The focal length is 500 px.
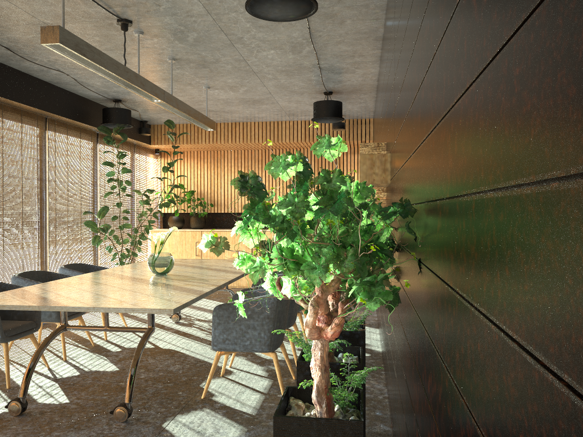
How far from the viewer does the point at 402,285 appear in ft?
9.00

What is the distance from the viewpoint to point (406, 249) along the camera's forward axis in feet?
8.18

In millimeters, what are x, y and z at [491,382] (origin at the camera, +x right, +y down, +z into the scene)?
(337, 276, 851)

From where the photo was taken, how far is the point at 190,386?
187 inches

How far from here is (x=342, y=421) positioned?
1.79 m

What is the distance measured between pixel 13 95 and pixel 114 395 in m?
4.23

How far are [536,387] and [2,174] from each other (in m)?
7.29

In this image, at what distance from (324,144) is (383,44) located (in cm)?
374

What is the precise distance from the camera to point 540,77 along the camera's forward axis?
61cm

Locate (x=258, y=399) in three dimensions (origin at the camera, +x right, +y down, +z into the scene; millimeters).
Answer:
(-285, 1576, 4402)

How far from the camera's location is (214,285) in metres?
4.86

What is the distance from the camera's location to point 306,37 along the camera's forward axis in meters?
5.39

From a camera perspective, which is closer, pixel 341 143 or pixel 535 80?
pixel 535 80

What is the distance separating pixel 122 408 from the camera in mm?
3913

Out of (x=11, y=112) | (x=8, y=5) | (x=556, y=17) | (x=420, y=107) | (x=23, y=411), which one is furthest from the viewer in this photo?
(x=11, y=112)

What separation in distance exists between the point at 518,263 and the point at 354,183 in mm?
1270

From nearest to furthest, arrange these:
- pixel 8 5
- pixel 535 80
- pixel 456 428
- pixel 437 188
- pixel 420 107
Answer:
pixel 535 80 → pixel 456 428 → pixel 437 188 → pixel 420 107 → pixel 8 5

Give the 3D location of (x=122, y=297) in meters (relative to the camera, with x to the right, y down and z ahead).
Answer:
(-1.40, 0.65, 4.18)

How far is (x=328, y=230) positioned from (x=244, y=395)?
293 cm

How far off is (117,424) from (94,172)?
593 cm

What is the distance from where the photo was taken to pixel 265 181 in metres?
11.6

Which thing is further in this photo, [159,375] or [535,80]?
[159,375]

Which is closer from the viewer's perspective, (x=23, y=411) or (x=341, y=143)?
(x=341, y=143)
